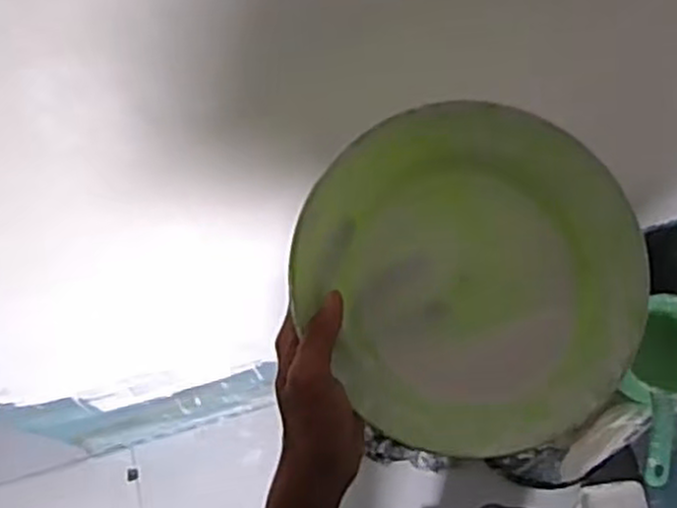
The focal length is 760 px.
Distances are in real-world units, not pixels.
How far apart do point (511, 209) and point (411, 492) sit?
1.121 metres

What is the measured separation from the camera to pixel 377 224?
49.1 cm

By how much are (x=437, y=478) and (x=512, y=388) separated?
1087mm

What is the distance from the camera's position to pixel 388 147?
0.480m

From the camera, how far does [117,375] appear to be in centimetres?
117.1

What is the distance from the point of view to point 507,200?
0.485 metres

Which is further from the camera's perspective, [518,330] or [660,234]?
[660,234]

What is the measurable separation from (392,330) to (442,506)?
3.644ft

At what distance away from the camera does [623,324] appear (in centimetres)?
46.3

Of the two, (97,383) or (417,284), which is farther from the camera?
(97,383)

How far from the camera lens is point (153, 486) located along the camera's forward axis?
155.1 centimetres

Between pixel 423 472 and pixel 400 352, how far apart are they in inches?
42.73

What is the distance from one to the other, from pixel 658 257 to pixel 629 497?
507 mm

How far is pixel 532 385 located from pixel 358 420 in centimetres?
11.3

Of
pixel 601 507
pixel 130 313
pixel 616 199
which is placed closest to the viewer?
pixel 616 199

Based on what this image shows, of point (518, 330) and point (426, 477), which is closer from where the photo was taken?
point (518, 330)

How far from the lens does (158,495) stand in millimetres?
1546

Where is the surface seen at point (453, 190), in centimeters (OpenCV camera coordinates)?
(7.5, -4.1, 48.9)

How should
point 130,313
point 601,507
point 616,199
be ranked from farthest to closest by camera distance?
1. point 601,507
2. point 130,313
3. point 616,199

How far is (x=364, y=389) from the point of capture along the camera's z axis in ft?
1.513

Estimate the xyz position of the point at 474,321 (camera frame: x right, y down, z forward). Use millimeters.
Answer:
(89, 44, 492)

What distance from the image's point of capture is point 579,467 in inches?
43.42

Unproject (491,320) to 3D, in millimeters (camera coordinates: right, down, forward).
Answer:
(100, 43, 490)
